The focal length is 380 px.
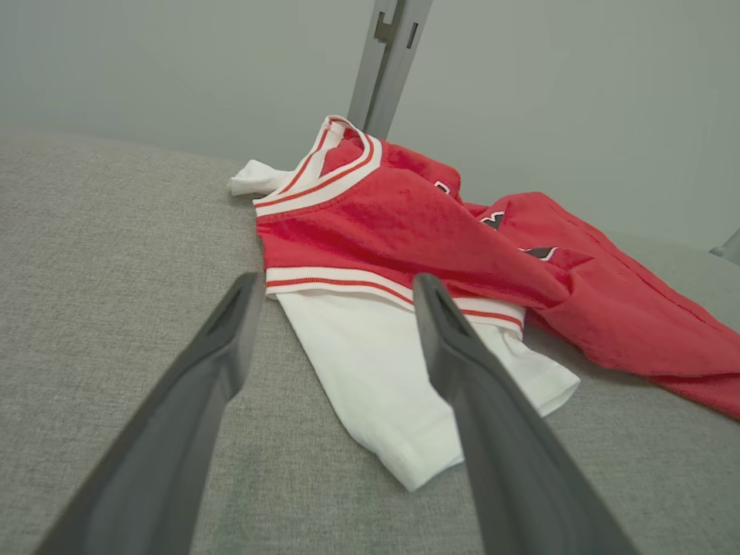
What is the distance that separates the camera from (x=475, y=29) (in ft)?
1.882

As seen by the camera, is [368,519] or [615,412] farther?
[615,412]

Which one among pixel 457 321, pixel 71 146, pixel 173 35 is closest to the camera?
pixel 457 321

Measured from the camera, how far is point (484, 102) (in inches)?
25.67

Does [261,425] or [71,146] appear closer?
[261,425]

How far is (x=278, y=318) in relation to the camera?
8.08 inches

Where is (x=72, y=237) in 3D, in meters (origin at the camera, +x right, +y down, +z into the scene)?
(-0.178, -0.024, 0.205)

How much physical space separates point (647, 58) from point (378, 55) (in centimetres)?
46.2

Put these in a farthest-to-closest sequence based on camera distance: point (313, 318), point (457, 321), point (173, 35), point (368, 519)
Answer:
point (173, 35), point (313, 318), point (368, 519), point (457, 321)

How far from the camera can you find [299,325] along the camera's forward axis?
199 mm

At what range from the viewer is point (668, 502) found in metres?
0.197

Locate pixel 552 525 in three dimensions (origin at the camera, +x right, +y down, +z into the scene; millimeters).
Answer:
(25, 35, 56)

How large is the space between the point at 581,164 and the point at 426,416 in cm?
76.6

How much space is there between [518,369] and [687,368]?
4.69 inches

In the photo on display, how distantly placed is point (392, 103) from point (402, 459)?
592 millimetres

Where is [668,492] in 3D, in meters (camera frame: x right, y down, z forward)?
(0.150, 0.109, 0.201)

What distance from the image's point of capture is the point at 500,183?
76.7 cm

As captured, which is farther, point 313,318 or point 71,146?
point 71,146

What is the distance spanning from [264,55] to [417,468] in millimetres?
586

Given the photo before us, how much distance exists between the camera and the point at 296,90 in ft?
1.895

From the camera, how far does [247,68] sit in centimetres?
54.2

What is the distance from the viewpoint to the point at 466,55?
0.596 metres

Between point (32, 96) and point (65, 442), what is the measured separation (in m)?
0.639
